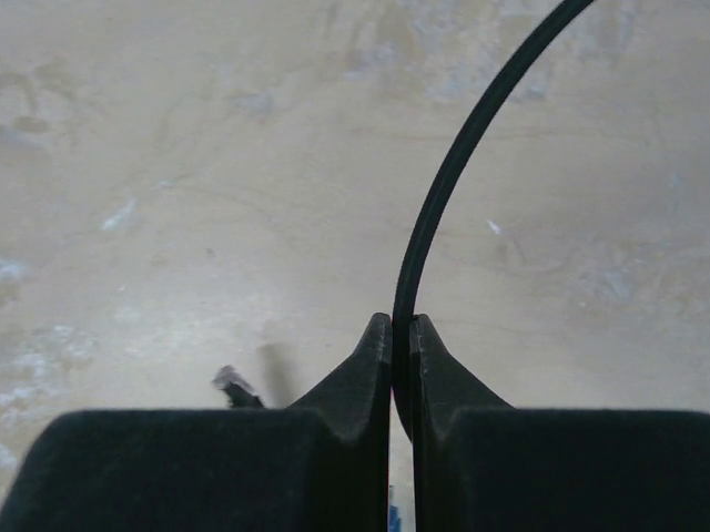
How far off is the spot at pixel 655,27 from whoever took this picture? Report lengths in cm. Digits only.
21.6
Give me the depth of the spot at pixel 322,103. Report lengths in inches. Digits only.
9.6
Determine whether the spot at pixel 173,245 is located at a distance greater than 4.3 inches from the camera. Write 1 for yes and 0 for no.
1
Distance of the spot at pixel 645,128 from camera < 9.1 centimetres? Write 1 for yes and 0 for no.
0
